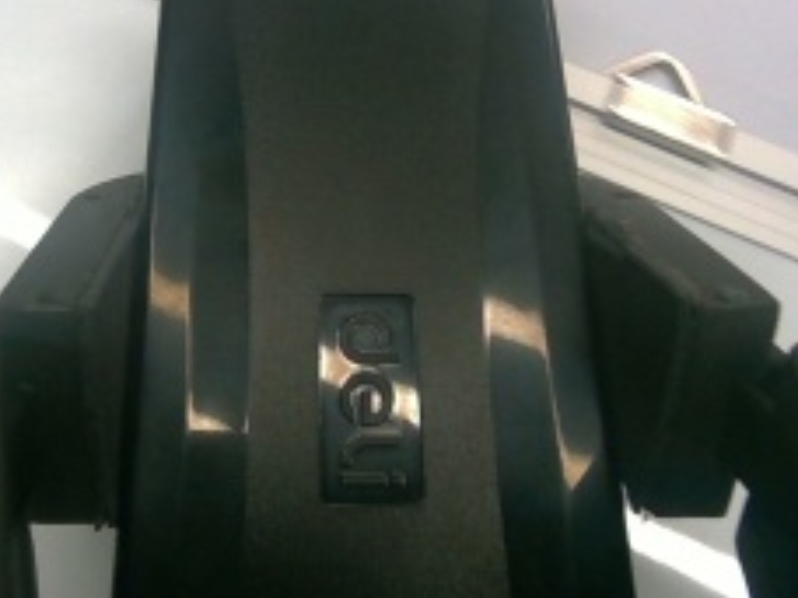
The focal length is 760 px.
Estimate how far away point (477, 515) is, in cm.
6.8
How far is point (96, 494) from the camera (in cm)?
6.8
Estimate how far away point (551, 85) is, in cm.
8.2
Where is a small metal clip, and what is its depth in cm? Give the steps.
Location: (666, 117)
Edges: (614, 79), (734, 129)
Size in the image = sqrt((734 - 614)**2 + (129 - 79)**2) = 130 px
True size ~ 2.0 cm
Distance = focal length * true size / size in the image = 760 * 2.0 / 130 = 11.7 cm
